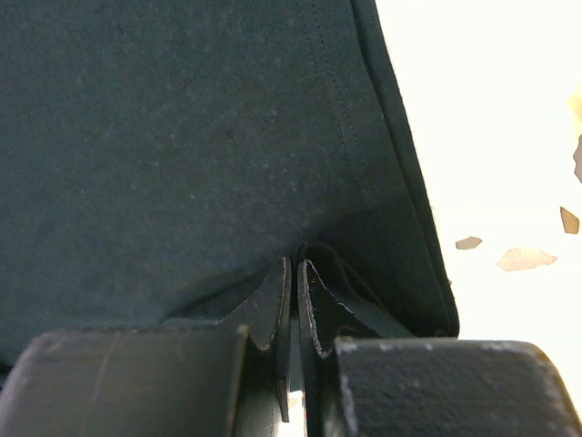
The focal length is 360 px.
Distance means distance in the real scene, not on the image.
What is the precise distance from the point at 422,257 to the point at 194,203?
4.49 inches

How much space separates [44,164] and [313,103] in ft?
0.54

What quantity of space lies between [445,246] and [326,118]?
2.92 inches

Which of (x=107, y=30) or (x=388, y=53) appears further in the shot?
(x=107, y=30)

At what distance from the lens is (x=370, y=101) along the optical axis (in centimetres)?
13.6

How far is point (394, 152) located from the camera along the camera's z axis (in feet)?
0.47

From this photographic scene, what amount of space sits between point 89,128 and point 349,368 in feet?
0.65

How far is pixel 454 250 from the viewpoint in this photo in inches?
6.04

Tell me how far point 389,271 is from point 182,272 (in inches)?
4.68

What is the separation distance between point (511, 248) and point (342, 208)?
7.1 cm

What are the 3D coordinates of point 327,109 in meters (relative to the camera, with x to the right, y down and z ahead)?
(0.012, -0.046, 0.143)

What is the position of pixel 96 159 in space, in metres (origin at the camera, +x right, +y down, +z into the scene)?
(-0.109, -0.035, 0.191)

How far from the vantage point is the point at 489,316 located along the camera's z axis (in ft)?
0.53

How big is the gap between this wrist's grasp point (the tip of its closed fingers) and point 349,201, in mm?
38

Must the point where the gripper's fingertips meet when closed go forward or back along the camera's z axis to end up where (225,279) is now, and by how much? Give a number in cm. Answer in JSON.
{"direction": "forward", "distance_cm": 5.2}

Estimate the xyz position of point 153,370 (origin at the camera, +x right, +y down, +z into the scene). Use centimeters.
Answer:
(-1.3, 1.3, 3.2)

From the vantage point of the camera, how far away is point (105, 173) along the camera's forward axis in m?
0.19

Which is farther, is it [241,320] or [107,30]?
[107,30]

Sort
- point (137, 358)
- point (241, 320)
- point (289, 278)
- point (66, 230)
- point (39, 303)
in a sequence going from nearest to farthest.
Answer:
point (137, 358), point (241, 320), point (289, 278), point (66, 230), point (39, 303)

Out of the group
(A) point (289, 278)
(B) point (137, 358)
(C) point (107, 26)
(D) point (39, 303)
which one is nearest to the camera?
(B) point (137, 358)

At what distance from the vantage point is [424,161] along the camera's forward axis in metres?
0.14

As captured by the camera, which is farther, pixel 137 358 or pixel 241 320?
pixel 241 320

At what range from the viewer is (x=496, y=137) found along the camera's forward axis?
0.425 feet

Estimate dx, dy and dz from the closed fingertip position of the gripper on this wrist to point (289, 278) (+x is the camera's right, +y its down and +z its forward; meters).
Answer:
(-0.002, 0.001, -0.024)

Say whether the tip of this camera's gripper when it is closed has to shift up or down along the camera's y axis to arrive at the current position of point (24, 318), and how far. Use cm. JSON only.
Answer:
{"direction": "down", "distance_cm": 5.9}

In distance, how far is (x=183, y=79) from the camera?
0.16 m

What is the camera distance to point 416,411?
3.0 centimetres
